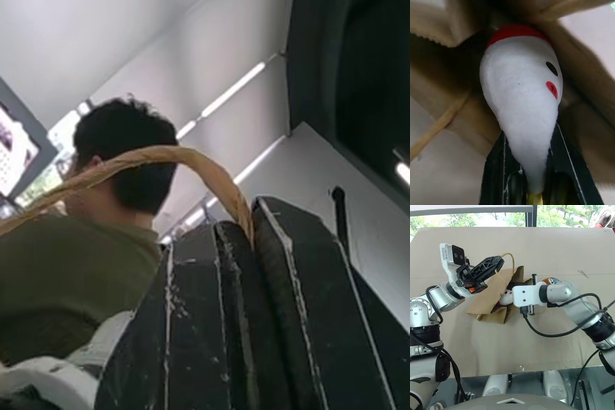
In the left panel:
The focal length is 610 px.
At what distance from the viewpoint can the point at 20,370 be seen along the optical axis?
0.679 feet

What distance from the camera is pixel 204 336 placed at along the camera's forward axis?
65 millimetres

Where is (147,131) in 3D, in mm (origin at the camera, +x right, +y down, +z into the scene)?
(-99, -124, 1028)

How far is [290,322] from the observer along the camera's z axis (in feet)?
0.219

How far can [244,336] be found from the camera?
6.9cm

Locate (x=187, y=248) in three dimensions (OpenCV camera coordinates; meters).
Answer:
(-0.002, 0.006, 0.080)

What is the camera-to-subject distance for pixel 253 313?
7.2 cm

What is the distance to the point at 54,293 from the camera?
35.90 inches

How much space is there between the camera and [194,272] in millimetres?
75

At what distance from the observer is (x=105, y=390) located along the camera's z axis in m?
0.064

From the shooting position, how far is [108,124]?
1014 millimetres

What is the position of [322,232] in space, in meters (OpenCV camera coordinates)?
(0.015, 0.003, 0.079)
